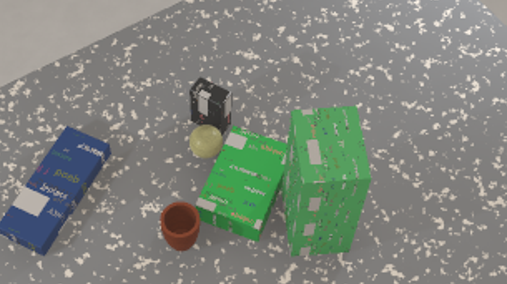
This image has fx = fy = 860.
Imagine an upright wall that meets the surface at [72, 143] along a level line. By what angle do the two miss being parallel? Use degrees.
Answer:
90
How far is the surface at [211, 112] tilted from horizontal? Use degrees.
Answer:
89
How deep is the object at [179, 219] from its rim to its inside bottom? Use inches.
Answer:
2
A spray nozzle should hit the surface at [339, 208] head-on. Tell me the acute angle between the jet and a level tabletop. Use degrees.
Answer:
0
